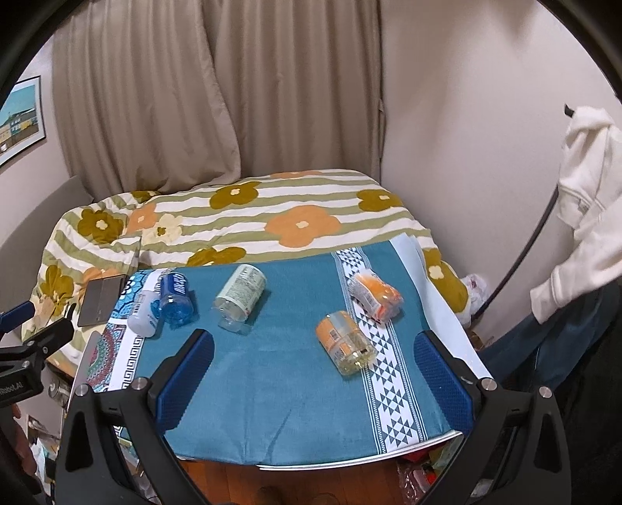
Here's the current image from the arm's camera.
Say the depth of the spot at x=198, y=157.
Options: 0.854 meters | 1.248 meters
1.248 meters
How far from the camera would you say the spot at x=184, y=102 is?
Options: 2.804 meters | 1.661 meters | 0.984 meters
0.984 meters
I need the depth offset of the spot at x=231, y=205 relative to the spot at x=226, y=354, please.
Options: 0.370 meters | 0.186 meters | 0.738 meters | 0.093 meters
0.738 meters
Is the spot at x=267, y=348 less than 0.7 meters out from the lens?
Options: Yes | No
Yes
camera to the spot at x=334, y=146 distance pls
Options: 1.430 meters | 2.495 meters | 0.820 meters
1.430 meters
